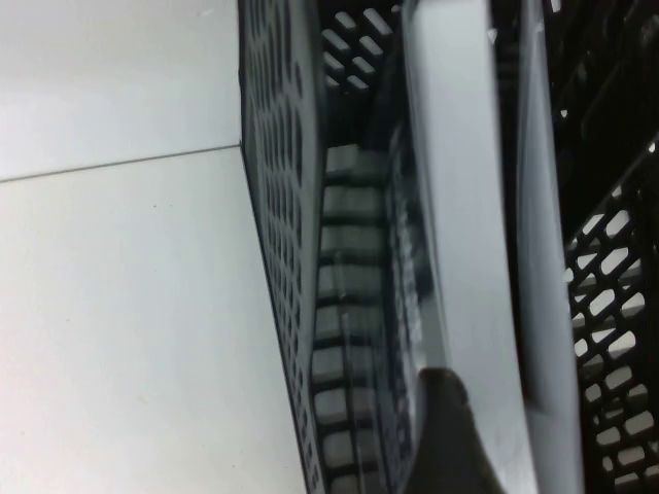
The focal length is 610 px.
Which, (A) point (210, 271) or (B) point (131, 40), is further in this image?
(A) point (210, 271)

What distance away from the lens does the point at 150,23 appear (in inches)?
11.69

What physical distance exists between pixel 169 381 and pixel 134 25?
197 millimetres

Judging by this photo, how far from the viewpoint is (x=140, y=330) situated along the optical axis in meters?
0.369

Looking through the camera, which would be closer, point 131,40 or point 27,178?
point 131,40

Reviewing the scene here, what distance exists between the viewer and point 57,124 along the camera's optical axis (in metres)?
0.356

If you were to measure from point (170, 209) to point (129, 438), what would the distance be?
0.453ft

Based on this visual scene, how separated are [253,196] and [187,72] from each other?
78 mm

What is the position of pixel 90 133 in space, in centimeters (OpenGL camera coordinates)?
(-14.3, 6.9, -36.9)

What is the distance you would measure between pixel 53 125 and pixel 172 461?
0.205 metres

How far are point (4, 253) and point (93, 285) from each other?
5.5cm

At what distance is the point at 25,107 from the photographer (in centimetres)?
34.0

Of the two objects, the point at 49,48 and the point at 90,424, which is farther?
the point at 90,424

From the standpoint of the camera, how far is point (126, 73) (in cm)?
33.0

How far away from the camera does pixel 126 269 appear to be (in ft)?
1.232

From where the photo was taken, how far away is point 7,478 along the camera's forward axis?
1.133 ft

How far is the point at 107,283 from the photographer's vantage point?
373 mm

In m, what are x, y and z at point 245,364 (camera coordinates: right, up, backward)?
(-0.051, -0.070, -0.372)

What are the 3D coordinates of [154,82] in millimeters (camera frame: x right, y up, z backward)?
(-97, 92, -341)

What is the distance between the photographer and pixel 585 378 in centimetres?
37.2

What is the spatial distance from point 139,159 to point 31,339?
12.5 centimetres
